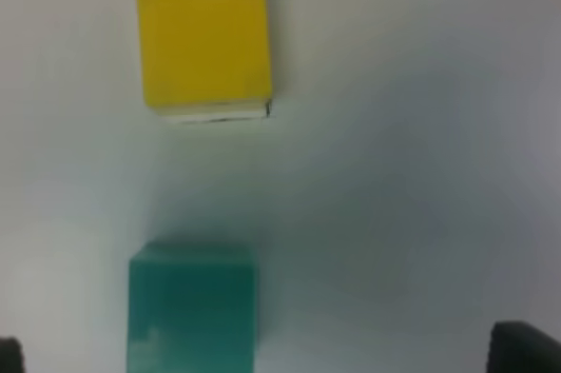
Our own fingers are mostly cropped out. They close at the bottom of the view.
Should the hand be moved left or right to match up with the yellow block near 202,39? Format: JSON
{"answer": "left"}
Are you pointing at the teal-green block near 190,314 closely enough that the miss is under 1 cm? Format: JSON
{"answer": false}
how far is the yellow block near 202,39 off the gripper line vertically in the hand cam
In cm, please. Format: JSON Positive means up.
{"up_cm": 4.6}
